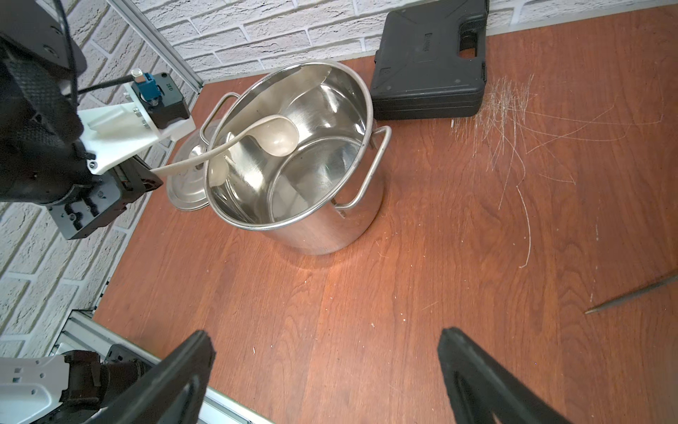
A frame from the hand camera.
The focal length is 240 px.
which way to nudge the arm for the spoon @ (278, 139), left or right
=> left
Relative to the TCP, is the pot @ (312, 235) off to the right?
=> Nope
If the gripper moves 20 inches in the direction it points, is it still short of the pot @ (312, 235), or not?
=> Nope
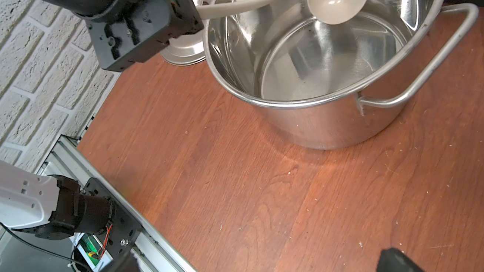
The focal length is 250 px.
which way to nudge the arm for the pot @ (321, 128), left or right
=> right
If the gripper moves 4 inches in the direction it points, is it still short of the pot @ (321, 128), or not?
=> Yep
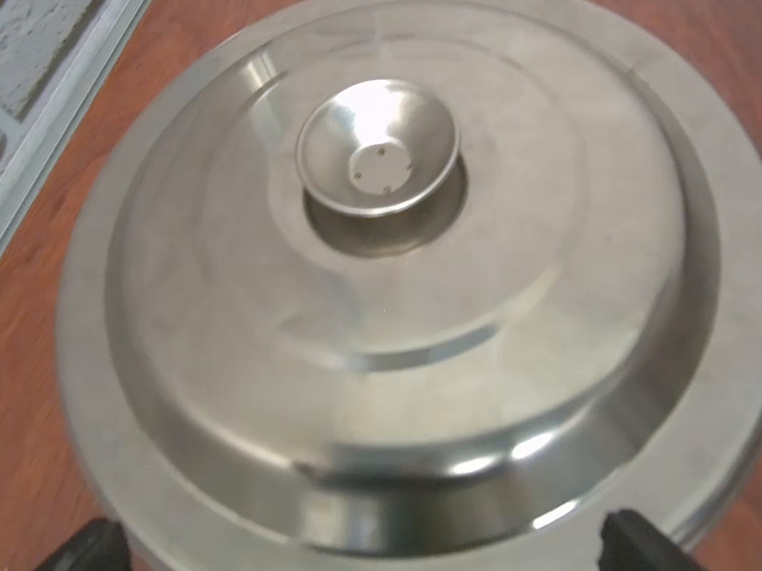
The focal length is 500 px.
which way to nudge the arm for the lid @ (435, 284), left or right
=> right
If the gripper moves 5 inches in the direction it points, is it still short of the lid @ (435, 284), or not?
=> Nope
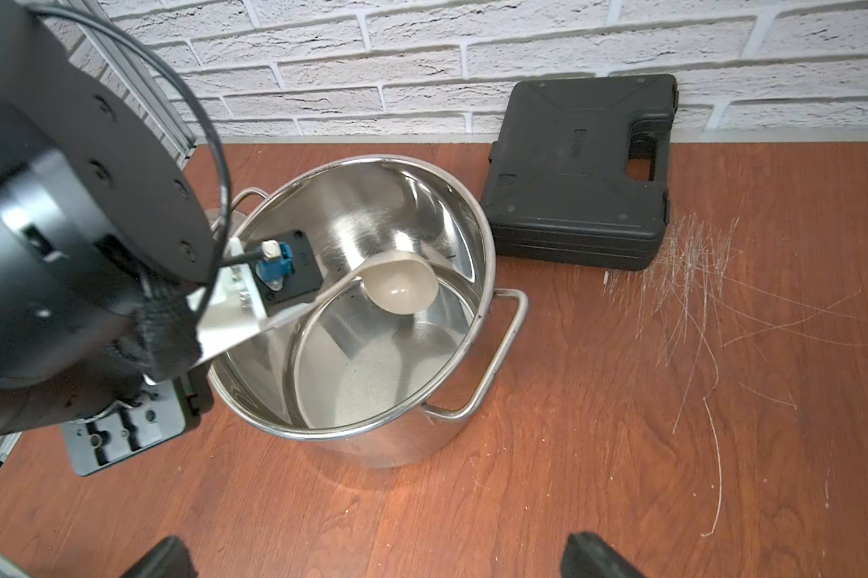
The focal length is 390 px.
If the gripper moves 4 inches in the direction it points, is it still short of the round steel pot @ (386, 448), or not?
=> Yep
